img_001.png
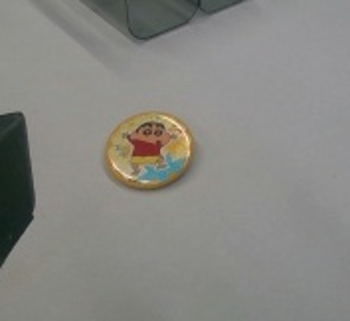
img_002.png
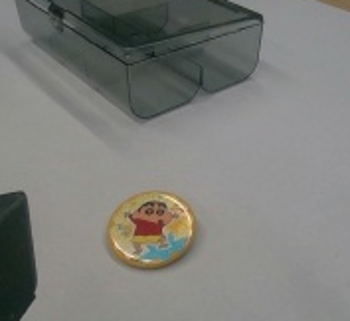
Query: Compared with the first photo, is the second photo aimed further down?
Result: no
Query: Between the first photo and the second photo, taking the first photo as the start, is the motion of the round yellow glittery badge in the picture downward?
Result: yes
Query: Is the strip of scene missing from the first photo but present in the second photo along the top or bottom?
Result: top
